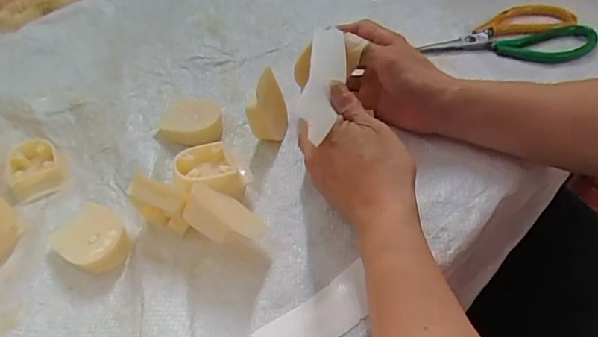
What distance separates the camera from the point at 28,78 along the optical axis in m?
0.510

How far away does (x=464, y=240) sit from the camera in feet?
1.154

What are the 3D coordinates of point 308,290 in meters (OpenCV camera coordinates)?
(0.007, 0.089, 0.333)

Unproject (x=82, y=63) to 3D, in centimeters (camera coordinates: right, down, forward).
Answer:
(-26.1, -12.6, 54.2)

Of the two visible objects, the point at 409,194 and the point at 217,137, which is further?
the point at 217,137

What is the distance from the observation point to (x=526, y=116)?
0.372 metres

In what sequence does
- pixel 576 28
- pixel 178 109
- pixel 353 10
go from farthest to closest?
pixel 353 10 → pixel 576 28 → pixel 178 109

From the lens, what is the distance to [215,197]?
13.86 inches

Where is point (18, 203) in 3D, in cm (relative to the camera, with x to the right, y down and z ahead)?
(-26.0, 3.2, 41.4)

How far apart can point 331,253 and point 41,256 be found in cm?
23.6

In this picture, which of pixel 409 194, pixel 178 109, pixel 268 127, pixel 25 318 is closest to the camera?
pixel 409 194

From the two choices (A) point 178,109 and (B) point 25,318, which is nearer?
(B) point 25,318

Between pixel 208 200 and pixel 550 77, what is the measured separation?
1.231 feet

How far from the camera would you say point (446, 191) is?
37.9cm

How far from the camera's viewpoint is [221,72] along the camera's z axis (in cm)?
51.8

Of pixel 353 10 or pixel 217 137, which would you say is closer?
pixel 217 137

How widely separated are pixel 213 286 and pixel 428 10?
0.425 m

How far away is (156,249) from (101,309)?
58mm

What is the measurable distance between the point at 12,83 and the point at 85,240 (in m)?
0.269

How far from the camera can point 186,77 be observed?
0.512 meters

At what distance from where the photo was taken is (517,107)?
1.228 ft

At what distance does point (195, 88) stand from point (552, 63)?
1.244ft

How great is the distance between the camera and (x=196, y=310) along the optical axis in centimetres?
32.5
